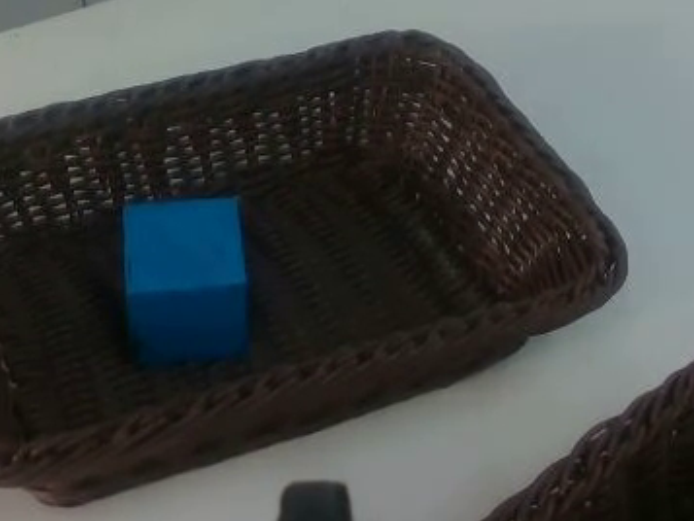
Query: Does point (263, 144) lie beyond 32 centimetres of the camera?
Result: Yes.
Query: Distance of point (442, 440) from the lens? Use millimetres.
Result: Around 517 millimetres.
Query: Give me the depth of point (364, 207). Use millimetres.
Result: Around 592 millimetres.
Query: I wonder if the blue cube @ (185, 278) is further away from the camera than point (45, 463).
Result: Yes.
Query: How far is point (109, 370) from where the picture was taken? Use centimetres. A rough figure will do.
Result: Around 51 centimetres.
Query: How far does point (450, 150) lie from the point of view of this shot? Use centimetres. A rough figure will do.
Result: Around 59 centimetres.
